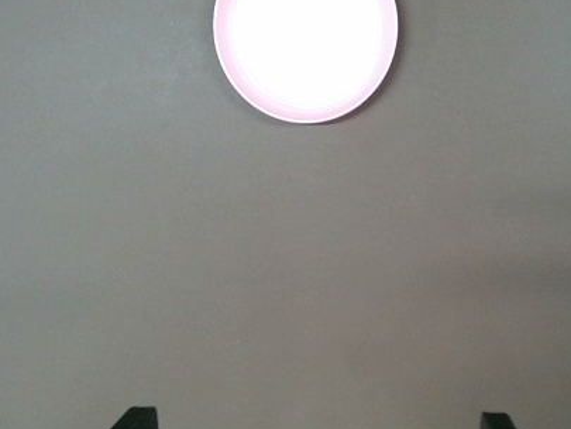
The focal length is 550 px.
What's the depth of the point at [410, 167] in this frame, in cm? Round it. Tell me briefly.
Estimated at 62 cm.
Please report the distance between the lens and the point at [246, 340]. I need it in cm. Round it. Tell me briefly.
Estimated at 70 cm.
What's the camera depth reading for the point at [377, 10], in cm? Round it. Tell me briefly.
Depth: 58 cm.
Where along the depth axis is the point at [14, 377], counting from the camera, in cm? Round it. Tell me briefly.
About 77 cm from the camera.
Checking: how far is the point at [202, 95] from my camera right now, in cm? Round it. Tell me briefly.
65 cm, roughly.
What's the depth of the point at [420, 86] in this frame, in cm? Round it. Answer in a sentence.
That's 60 cm.
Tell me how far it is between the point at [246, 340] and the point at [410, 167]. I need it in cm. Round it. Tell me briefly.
roughly 30 cm
